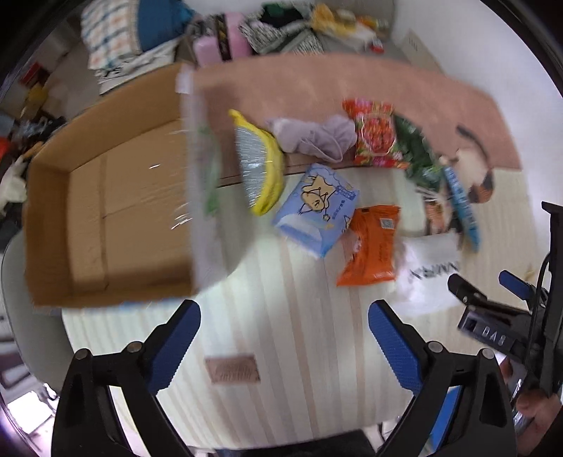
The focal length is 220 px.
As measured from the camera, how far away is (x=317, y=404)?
262 millimetres

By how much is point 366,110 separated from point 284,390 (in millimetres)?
420

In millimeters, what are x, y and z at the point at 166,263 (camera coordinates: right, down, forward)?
(-154, 33, 258)

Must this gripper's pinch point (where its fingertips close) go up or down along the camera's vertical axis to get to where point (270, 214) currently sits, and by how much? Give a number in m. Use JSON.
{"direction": "up", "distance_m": 0.065}

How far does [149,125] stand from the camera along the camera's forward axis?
0.783 feet

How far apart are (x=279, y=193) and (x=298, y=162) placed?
0.06m

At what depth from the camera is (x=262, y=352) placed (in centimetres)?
26.4

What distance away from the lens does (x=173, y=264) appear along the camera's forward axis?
258 millimetres

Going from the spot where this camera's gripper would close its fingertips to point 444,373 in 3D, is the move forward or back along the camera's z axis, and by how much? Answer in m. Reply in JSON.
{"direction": "back", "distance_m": 0.082}

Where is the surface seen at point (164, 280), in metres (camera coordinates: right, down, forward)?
(-0.158, 0.056, 0.256)

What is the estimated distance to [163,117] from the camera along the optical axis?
233mm

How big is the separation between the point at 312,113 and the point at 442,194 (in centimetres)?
24.3

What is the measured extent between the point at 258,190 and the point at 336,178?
94mm

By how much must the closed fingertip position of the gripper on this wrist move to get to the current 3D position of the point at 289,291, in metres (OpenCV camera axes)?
(0.010, 0.031, 0.136)

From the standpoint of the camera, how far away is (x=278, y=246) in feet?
0.88

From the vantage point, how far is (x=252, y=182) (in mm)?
244

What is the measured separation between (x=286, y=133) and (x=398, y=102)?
22.7cm

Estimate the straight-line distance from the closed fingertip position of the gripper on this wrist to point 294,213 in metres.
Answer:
0.12

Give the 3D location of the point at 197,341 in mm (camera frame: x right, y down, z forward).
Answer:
(-119, 144, 263)

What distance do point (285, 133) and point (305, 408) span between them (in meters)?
0.40

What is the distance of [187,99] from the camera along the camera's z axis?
16.7cm

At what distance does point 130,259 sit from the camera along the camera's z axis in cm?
25.8
